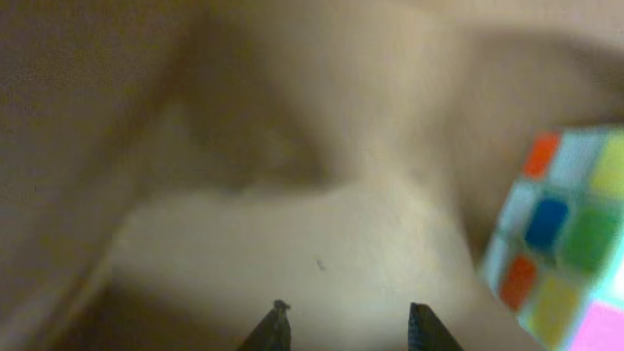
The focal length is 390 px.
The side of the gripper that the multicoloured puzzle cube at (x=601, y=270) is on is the right.
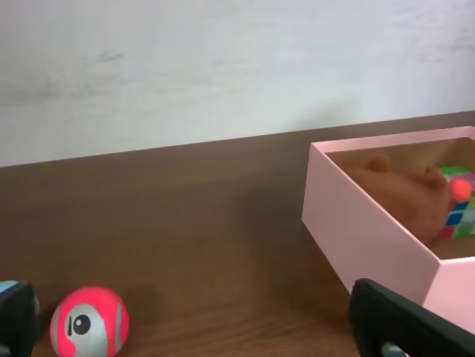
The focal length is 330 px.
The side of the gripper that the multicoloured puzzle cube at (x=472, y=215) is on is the right.
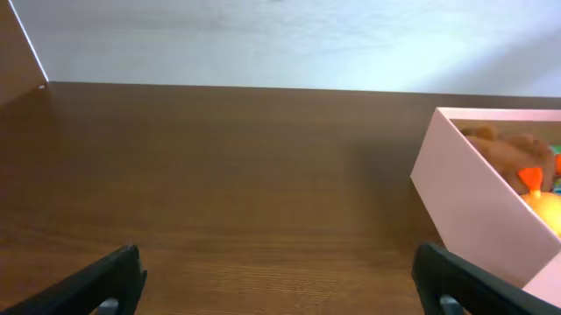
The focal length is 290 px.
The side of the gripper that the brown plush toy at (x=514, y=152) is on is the right.
